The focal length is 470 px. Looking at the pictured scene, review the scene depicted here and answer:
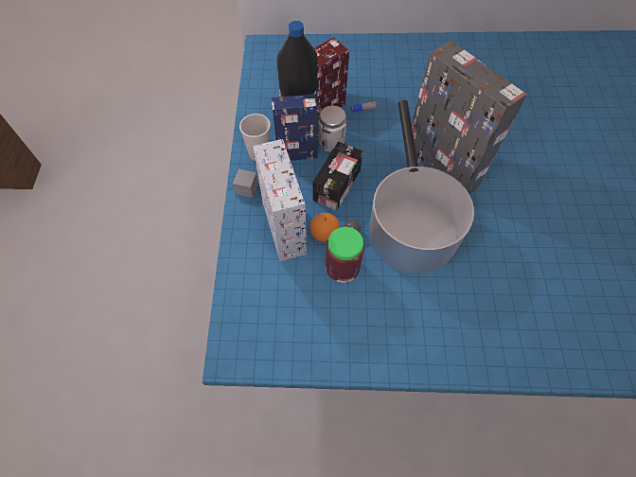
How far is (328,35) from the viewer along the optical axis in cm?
138.9

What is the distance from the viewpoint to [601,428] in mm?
1541

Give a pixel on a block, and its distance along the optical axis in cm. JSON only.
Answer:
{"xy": [245, 183], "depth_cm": 107.7}

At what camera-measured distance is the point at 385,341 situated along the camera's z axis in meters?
0.947

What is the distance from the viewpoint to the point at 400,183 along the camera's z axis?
1051 millimetres

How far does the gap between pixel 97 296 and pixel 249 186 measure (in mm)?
1005

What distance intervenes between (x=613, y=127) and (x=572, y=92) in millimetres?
140

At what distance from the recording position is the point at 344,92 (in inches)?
47.69

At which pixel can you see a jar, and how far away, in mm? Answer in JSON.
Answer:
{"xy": [344, 254], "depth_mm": 907}

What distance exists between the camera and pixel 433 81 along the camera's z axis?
3.161 ft

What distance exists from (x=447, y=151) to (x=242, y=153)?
488mm

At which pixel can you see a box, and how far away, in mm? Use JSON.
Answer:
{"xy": [462, 114], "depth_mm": 951}

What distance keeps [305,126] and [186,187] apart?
1.057 meters

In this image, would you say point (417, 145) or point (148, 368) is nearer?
point (417, 145)

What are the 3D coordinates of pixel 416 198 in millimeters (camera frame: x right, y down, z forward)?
(228, -93, 1106)

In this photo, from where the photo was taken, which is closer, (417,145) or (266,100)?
(417,145)

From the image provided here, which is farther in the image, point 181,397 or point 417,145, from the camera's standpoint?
point 181,397

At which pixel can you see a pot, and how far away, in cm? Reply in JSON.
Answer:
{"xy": [418, 213], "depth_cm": 108.8}

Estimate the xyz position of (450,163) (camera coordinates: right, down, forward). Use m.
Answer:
(0.294, -0.167, 1.064)

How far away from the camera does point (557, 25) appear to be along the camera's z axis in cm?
137.8

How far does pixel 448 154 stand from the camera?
1055mm
